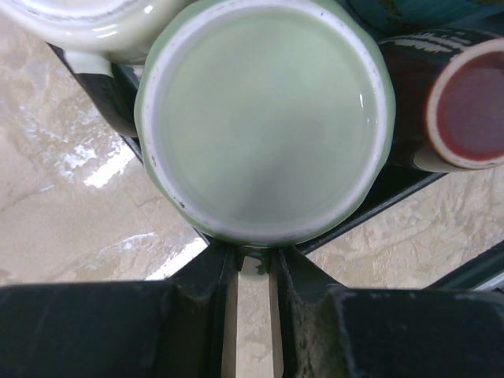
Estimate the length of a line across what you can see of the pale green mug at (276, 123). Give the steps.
Physical size ≈ 7.8 cm
Opposite edges: (135, 123), (394, 123)
Size in the image = 394 - 135 = 259 px
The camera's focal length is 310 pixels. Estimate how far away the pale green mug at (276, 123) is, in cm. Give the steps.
Distance from the camera = focal length × physical size / size in the image = 310 × 7.8 / 259 = 9.3 cm
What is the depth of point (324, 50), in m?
0.089
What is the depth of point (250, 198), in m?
0.096
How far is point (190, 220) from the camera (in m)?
0.097
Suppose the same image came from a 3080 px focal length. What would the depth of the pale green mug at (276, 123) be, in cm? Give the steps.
Distance from the camera = focal length × physical size / size in the image = 3080 × 7.8 / 259 = 92.8 cm
